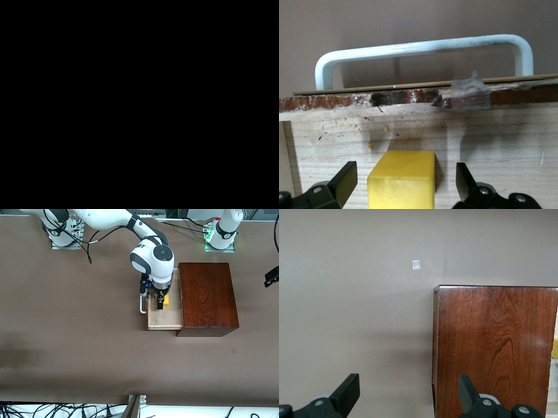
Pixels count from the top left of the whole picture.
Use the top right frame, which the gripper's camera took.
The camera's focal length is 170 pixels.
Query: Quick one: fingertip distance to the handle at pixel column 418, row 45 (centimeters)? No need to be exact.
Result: 11
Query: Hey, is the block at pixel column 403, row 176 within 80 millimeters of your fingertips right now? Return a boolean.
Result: true
